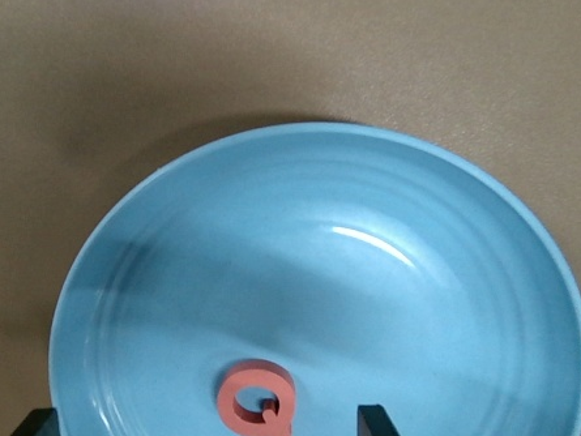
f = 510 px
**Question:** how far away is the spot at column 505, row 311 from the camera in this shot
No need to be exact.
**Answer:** 0.20 m

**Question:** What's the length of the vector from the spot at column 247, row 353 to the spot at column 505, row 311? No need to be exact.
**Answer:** 0.10 m

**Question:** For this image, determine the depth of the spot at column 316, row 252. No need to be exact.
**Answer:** 0.20 m

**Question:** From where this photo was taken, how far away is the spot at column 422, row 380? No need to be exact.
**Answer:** 0.21 m

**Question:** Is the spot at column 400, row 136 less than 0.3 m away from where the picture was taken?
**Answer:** Yes

